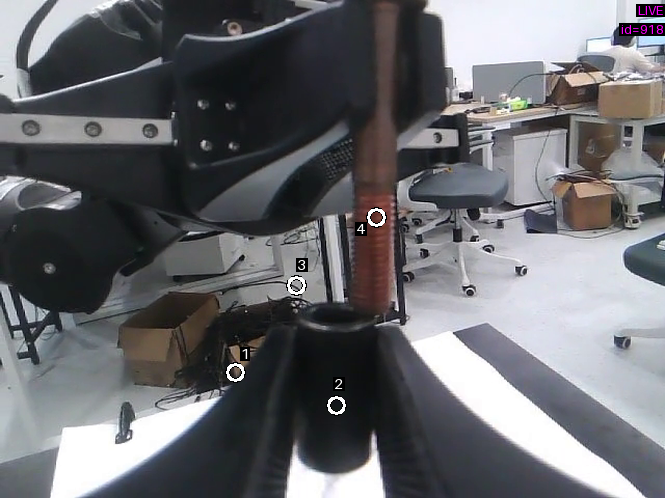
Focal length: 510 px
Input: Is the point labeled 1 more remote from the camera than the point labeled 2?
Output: Yes.
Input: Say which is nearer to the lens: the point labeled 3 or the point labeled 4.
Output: Pretty sure it's the point labeled 4.
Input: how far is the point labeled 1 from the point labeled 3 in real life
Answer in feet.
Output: Straight line: 3.3 ft.
